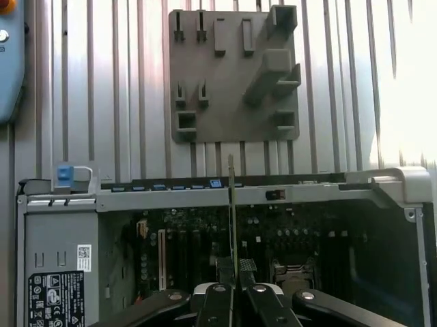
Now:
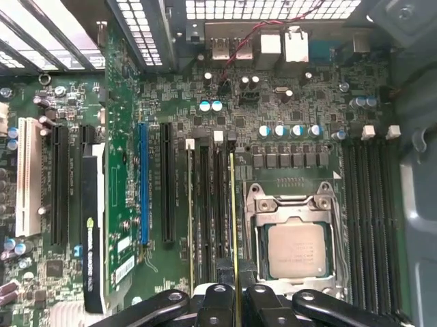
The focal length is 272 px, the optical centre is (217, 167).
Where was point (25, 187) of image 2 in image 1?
[163, 266]
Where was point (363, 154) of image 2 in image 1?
[330, 243]
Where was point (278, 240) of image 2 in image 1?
[286, 288]
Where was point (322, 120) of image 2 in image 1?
[309, 225]
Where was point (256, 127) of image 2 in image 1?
[275, 229]
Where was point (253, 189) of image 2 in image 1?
[274, 262]
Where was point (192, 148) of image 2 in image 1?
[246, 245]
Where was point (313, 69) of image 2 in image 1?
hidden
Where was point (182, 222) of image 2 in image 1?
hidden
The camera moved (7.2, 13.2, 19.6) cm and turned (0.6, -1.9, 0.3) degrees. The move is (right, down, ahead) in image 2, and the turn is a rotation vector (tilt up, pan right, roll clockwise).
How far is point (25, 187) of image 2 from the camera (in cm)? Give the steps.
Same point in image 1: (163, 266)
Lens distortion: small
Without the rotation = (163, 266) rotated by (-0.6, 1.9, -0.3) degrees = (173, 269)
Parallax in x = 173 − 25 = 148 px
Pixels from centre = 173 − 217 = -44 px
Depth = (focal length × move right − pixels from centre × move ahead) ÷ parallax = (272 × 7.2 − (-44) × 19.6) ÷ 148 = (1958.4 − (-862.4)) ÷ 148 = 2820.8 ÷ 148 = 19.1 cm
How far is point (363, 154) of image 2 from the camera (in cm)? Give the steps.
Same point in image 1: (330, 243)
Lens distortion: small
Without the rotation = (330, 243) rotated by (-0.6, 1.9, -0.3) degrees = (342, 247)
Parallax in y = 247 − 154 = 93 px
Pixels from centre = 247 − 167 = 80 px
Depth = (focal length × move down − pixels from centre × move ahead) ÷ parallax = (272 × 13.2 − 80 × 19.6) ÷ 93 = (3590.4 − 1568) ÷ 93 = 2022.4 ÷ 93 = 21.7 cm
